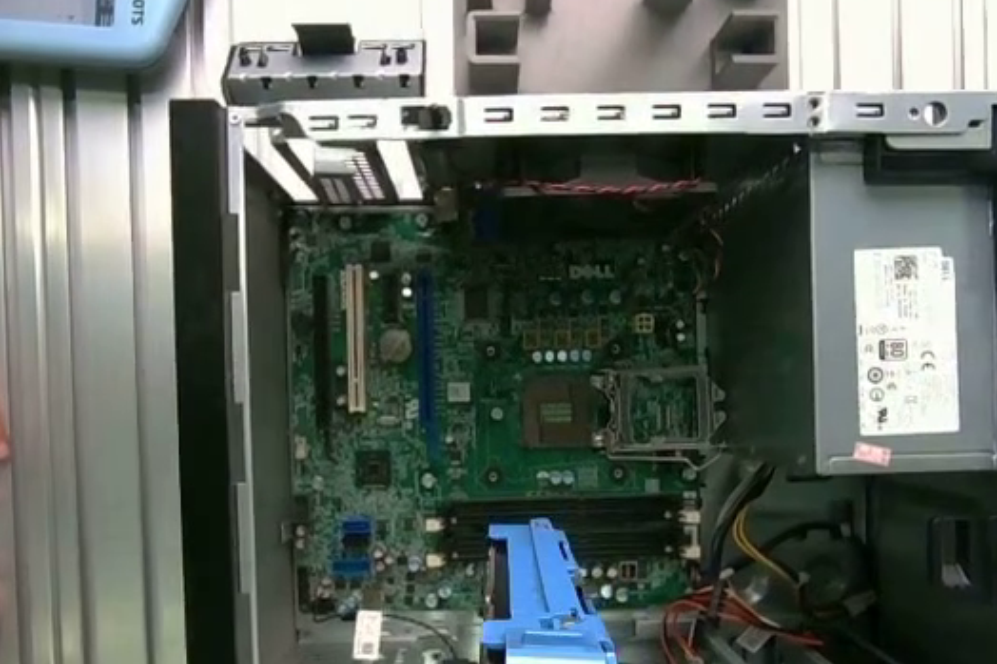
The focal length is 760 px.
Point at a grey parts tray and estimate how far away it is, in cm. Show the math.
Pixel: (564, 14)
Opposite edges: (461, 16), (784, 16)
Size in the image = 784 − 461 = 323 px
Physical size ≈ 18.4 cm
Depth = focal length × physical size ÷ size in the image = 760 × 18.4 ÷ 323 = 43.3 cm
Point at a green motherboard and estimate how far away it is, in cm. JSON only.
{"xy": [484, 383], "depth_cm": 45.0}
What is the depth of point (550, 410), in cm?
45.0
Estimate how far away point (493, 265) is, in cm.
44.9
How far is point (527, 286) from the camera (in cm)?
45.0
